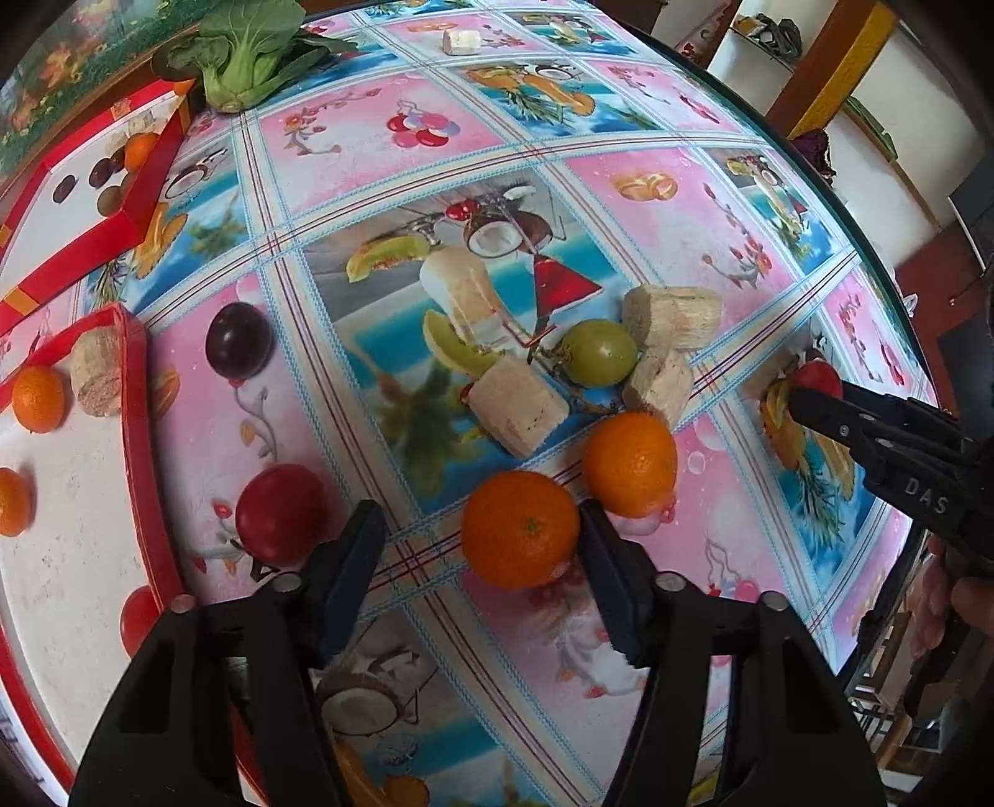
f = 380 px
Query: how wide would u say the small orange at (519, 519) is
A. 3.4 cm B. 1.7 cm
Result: A. 3.4 cm
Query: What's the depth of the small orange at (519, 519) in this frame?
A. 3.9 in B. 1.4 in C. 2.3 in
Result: A. 3.9 in
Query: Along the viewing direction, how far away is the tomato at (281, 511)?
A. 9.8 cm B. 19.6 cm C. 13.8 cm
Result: A. 9.8 cm
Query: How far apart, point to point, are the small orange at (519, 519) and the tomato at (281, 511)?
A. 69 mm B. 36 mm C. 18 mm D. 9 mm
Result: A. 69 mm
